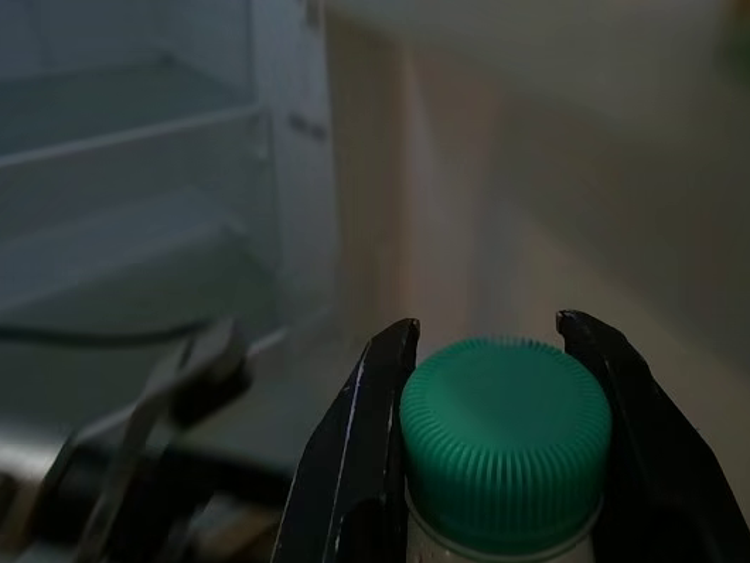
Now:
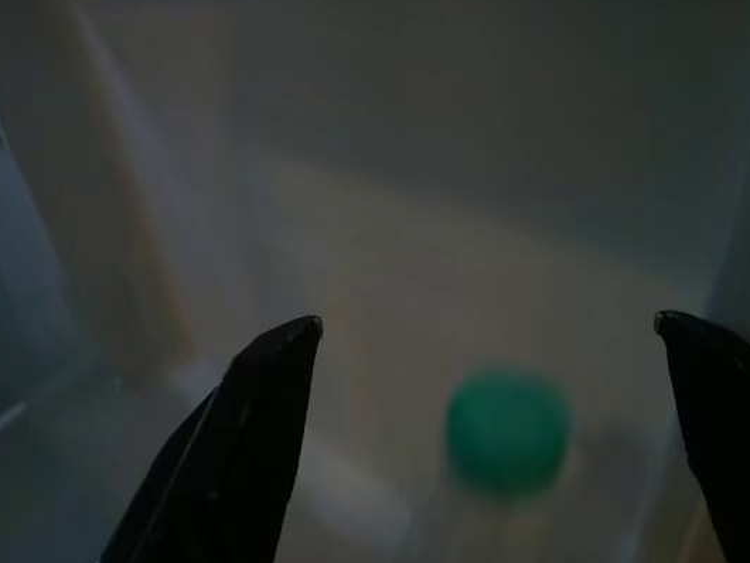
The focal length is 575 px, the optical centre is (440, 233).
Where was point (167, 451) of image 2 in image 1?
on the gripper
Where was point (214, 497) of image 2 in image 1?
on the gripper
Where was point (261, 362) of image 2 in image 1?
on the gripper
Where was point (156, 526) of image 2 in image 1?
on the gripper
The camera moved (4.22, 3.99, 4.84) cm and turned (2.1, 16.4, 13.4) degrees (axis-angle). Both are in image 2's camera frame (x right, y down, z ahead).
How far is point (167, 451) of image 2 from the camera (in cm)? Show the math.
In image 1: it moves with the camera, so can't triangulate
Depth ≈ 7.3 cm
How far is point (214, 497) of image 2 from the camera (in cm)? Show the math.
In image 1: it moves with the camera, so can't triangulate
Depth ≈ 6.7 cm
